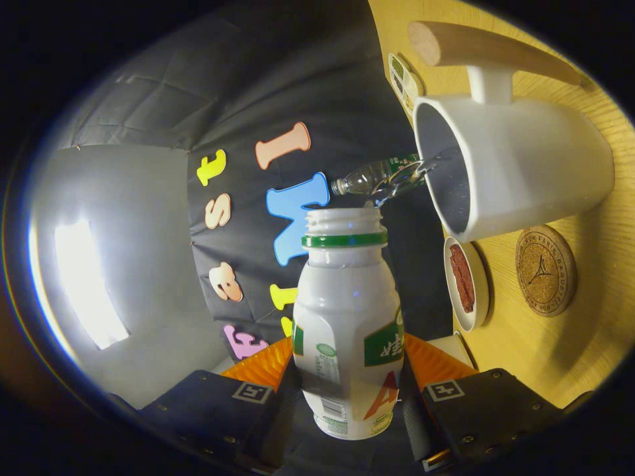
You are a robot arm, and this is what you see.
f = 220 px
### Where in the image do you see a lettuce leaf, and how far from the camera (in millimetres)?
Lettuce leaf not visible.

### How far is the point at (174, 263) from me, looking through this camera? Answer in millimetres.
1303

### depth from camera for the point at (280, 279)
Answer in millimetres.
867

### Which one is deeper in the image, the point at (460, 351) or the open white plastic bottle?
point at (460, 351)

